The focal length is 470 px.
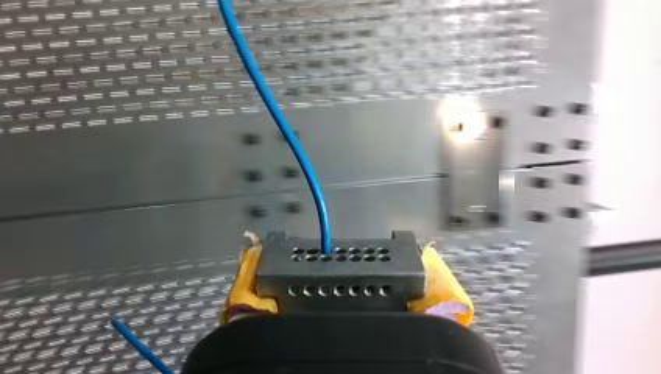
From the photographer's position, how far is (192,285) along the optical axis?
1.320ft

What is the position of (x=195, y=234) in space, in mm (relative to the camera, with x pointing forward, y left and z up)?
(394, 115, -29)

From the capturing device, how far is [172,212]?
1.275 ft

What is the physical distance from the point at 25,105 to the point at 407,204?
31.4 centimetres

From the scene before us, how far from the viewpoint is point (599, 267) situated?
17.94 inches

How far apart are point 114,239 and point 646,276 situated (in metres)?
0.496

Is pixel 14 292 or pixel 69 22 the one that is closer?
pixel 69 22

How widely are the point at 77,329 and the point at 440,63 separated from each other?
377mm

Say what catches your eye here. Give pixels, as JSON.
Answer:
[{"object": "grey connector", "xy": [340, 273]}, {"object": "blue cable", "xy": [284, 128]}]

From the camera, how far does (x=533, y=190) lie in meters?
0.405

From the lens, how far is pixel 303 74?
0.374 metres

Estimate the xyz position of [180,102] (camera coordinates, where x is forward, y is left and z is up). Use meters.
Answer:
(0.372, 0.121, 0.078)

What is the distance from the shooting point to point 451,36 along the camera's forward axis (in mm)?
375

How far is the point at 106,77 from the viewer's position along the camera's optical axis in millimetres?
365

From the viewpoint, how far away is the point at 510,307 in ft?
1.402

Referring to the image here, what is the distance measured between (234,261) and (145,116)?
13.8cm

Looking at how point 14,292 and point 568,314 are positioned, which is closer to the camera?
point 14,292
